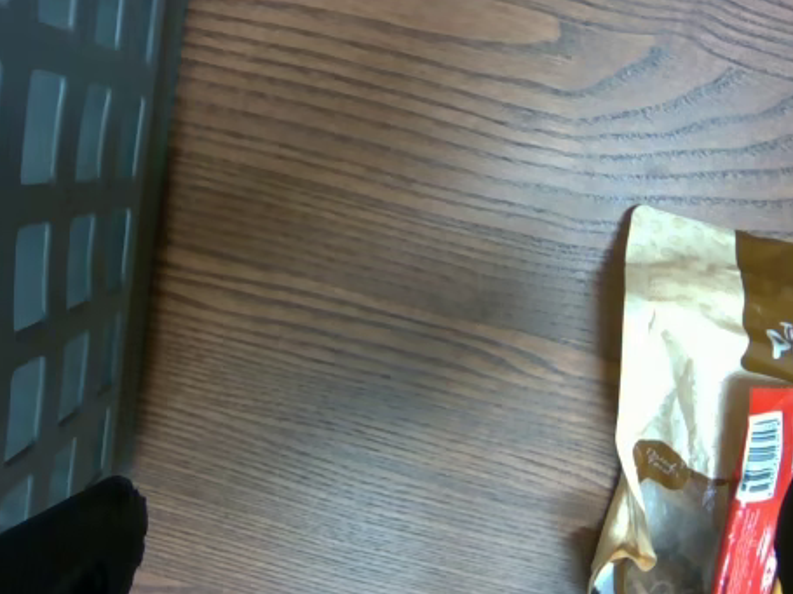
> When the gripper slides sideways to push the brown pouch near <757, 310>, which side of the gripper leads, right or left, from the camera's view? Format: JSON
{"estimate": "right"}
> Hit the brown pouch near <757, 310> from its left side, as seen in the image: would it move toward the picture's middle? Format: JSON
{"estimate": "no"}
